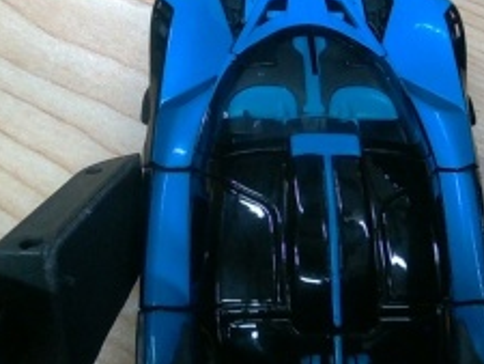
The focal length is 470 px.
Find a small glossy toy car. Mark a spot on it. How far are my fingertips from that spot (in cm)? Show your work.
Where the fingertips would meet: at (313, 188), depth ~ 11.2 cm
Small glossy toy car: at (319, 317), depth ~ 6.9 cm
Ahead = object depth - fingertip depth = 6.9 - 11.2 = -4.3 cm
Right of the fingertips ~ -0.3 cm
Down from the fingertips ~ 1.6 cm
Straight-line distance = sqrt(ahead**2 + right**2 + down**2) = sqrt((-4.3)**2 + (-0.3)**2 + 1.6**2) = 4.6 cm
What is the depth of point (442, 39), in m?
0.09
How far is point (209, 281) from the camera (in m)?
0.07
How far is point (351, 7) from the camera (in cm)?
8.7
